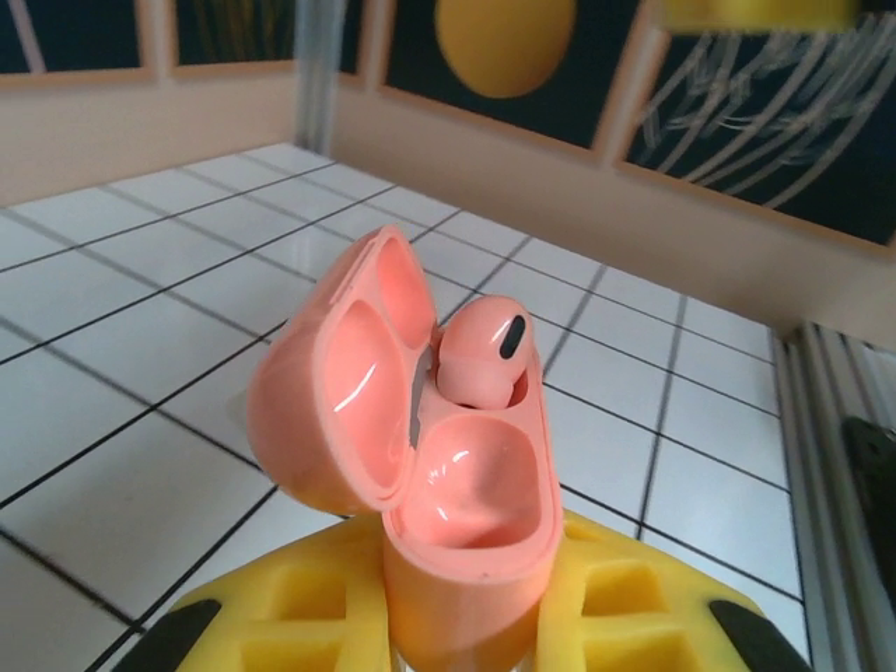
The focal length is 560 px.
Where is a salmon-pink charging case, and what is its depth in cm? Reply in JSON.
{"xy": [468, 500], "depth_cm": 7.1}
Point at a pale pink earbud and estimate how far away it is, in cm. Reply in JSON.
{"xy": [486, 346], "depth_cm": 8.6}
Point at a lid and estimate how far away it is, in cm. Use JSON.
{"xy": [328, 405], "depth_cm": 5.5}
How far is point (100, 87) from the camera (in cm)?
54.1
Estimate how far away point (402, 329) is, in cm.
8.8
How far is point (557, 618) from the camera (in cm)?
6.0
